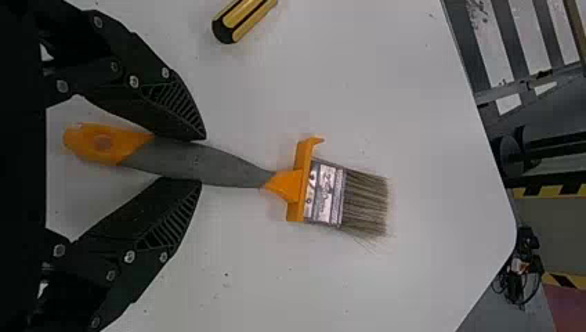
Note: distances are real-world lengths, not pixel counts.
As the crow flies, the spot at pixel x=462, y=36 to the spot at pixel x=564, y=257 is 1572 millimeters.
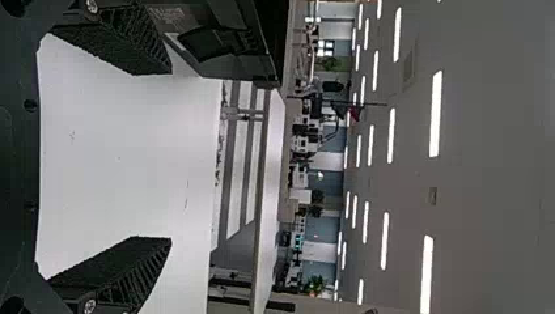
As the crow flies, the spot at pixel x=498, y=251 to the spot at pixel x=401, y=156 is 3358 millimeters.
